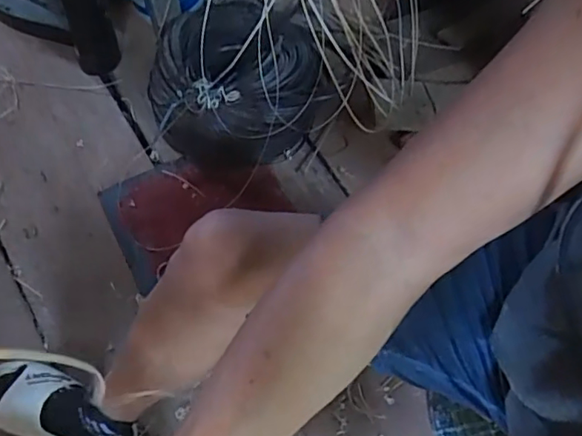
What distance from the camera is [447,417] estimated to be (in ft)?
2.549

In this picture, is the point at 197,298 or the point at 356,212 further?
the point at 197,298

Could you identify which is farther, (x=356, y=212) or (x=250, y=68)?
(x=250, y=68)

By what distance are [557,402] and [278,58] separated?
27.87 inches

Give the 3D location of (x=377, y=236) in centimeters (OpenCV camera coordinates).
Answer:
(4.8, 1.1, 32.5)

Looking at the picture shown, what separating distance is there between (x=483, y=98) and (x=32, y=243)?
0.838 meters

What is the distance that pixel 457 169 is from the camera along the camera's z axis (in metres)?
0.302

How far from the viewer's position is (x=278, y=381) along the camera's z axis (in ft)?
1.061

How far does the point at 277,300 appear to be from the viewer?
33.9cm

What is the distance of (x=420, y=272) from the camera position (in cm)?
34.2

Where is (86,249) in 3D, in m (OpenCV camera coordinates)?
(-0.348, 0.054, 0.926)

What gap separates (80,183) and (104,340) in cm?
29.4

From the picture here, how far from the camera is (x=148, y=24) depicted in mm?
1129

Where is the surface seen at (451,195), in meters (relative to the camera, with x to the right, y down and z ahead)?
(0.083, -0.012, 0.307)

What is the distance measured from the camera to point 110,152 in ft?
3.276

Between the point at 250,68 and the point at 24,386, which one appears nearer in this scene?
the point at 24,386

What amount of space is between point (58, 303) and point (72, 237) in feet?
0.380

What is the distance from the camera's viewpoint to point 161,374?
0.618 m

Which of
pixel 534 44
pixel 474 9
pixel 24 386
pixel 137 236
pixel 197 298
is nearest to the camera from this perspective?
pixel 534 44

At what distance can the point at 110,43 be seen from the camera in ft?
3.455

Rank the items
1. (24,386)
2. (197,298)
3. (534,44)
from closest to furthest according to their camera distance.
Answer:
1. (534,44)
2. (197,298)
3. (24,386)

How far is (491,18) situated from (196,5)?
0.562 meters

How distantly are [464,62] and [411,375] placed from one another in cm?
72.3
